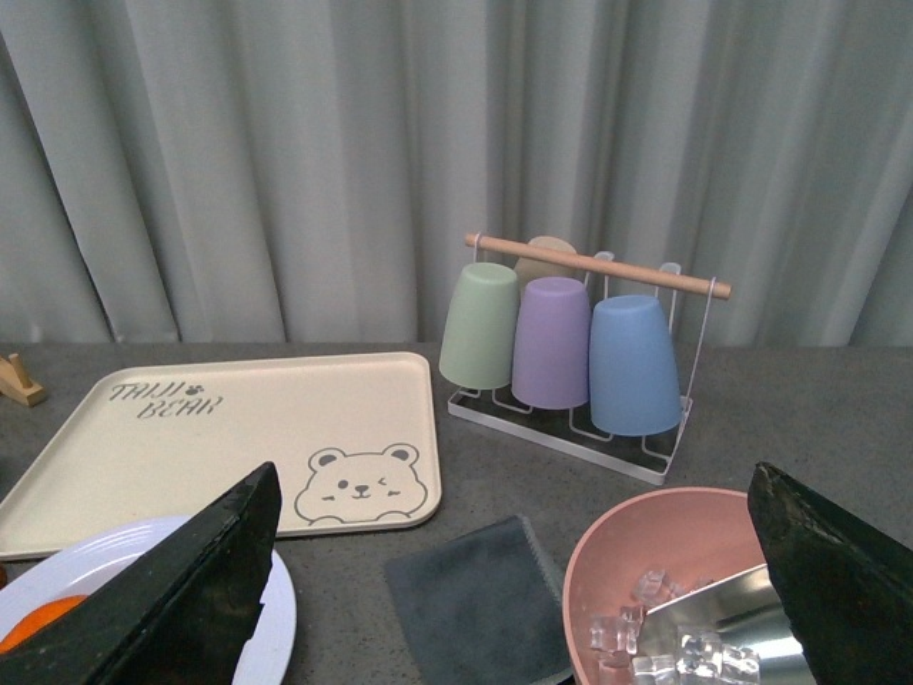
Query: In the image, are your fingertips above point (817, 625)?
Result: Yes
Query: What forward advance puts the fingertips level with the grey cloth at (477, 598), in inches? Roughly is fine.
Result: 7 in
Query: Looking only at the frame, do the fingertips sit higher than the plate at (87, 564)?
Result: Yes
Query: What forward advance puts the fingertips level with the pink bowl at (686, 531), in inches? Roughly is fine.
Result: 8 in
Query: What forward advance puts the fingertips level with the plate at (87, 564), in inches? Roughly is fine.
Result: 8 in
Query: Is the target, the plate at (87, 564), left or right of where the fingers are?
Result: Left
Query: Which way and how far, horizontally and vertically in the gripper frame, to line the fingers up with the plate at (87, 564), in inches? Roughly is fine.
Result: 11 in left and 11 in down
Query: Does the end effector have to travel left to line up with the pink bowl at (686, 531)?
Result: No
